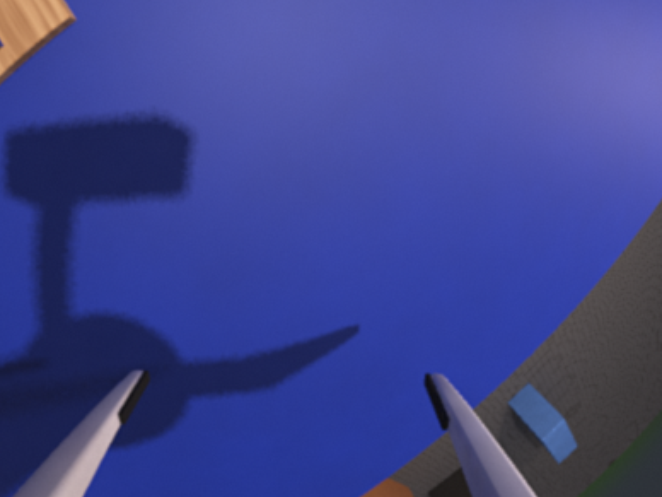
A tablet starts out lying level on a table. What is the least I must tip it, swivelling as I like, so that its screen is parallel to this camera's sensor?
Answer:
30°.
